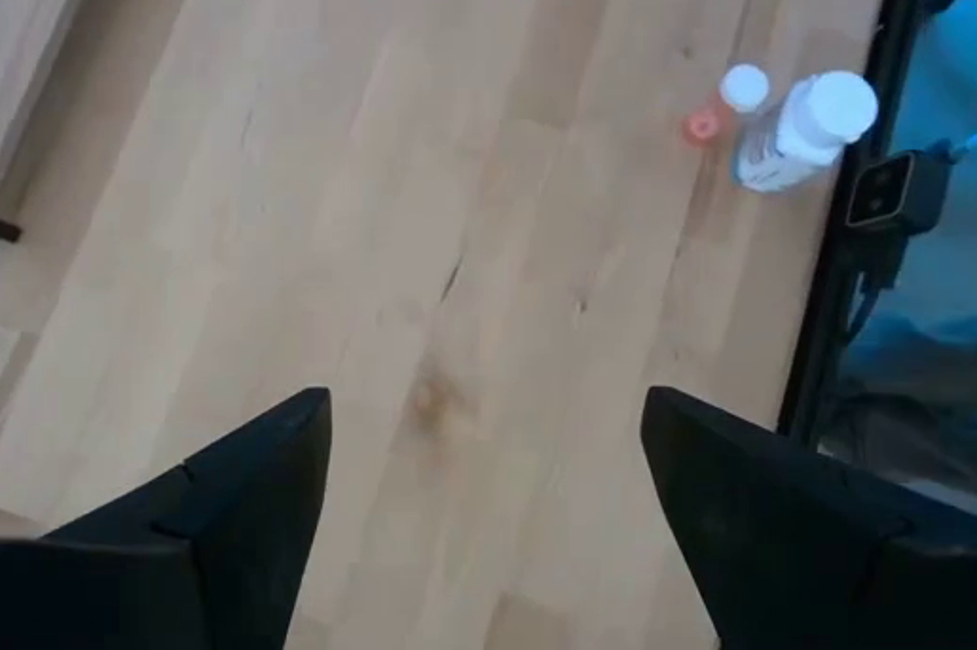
**please estimate depth for the small bottle at (740, 93)
A. 19 centimetres B. 37 centimetres**
B

**teleop here, will the white bottle at (799, 135) fit between the pads at 7 centimetres open?
A. No B. Yes**
B

